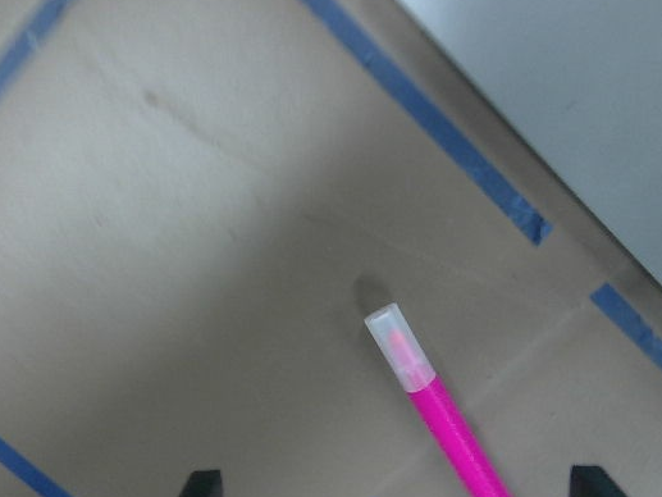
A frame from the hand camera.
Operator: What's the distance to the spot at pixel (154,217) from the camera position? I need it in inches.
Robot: It's 10.1in away.
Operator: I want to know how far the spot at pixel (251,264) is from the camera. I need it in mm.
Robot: That's 256mm.
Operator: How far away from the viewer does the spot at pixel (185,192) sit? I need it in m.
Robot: The depth is 0.254m.
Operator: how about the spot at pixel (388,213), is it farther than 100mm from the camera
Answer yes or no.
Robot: yes
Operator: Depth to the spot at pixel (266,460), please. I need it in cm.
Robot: It's roughly 26.8cm from the lens.
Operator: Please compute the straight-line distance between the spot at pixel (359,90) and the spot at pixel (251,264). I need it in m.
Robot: I'd say 0.085m.
